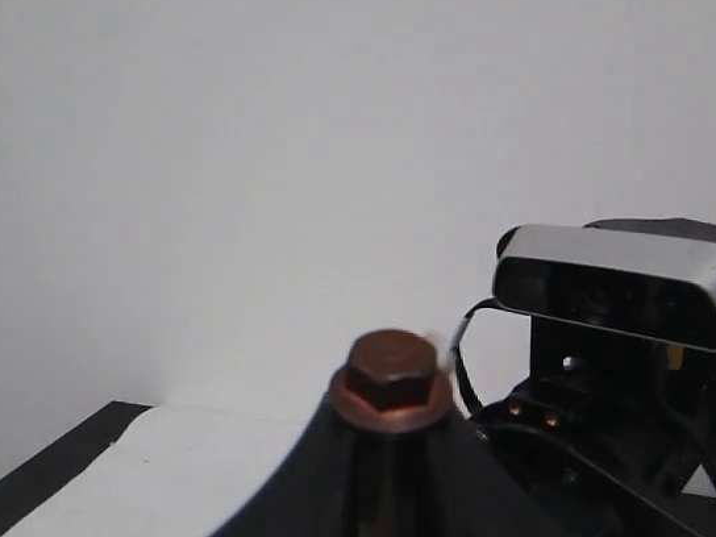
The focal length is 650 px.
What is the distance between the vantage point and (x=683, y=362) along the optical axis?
0.814 feet

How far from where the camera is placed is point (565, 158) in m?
0.61

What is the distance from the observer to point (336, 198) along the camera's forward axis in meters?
0.68

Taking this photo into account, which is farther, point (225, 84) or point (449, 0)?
point (225, 84)

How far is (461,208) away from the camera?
654 mm

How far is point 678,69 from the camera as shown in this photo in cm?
55.8

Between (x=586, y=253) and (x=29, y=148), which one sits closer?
(x=586, y=253)

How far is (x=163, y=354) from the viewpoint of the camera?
817 mm

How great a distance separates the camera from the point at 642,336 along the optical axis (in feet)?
0.66

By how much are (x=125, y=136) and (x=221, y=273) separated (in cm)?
18.2

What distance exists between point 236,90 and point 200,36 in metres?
0.06

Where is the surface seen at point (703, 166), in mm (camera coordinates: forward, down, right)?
(582, -92, 311)

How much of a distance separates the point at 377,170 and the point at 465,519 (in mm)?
598

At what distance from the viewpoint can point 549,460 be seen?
7.73 inches

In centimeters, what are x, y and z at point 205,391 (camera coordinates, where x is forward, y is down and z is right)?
(81.8, 15.3, -18.9)

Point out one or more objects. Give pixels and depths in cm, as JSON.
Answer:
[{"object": "bolt", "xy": [390, 379], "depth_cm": 9.6}]

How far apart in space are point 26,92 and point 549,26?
0.56 meters

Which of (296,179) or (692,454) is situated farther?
(296,179)
